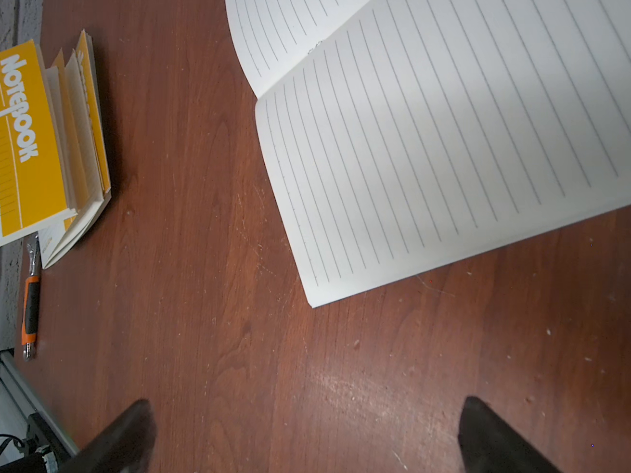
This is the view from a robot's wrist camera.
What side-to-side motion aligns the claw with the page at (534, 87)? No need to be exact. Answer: right: 9 cm
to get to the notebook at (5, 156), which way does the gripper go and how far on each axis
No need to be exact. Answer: left: 30 cm, then up: 1 cm, then forward: 25 cm
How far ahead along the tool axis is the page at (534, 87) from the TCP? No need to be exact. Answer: 8 cm
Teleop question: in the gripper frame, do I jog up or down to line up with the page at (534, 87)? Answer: up
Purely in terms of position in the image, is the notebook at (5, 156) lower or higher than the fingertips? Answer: higher
